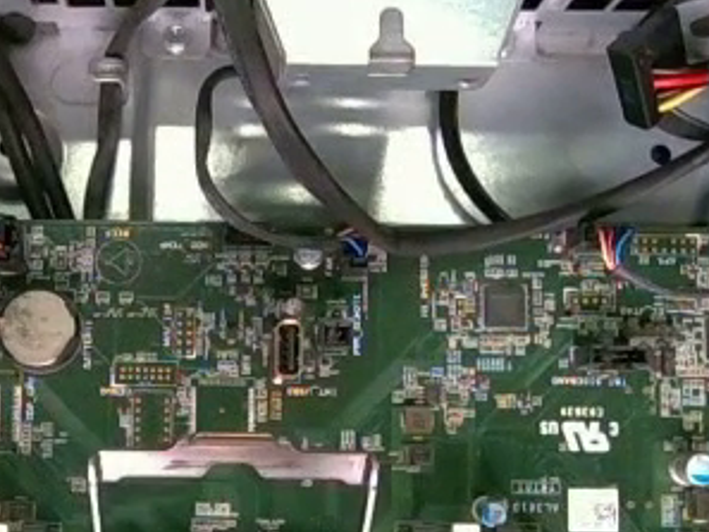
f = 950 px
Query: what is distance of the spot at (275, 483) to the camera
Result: 24.2 centimeters.
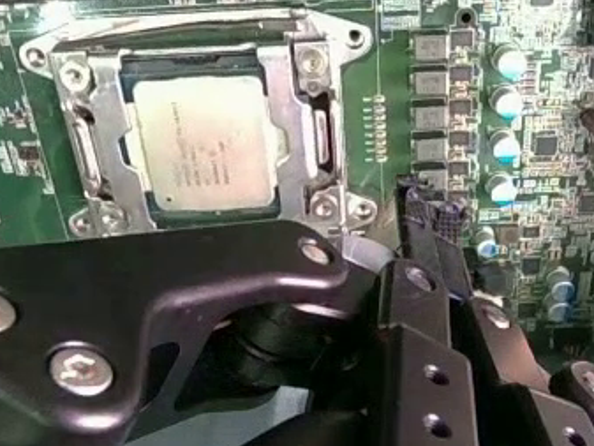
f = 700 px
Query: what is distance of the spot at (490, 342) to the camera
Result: 11.5 centimeters.
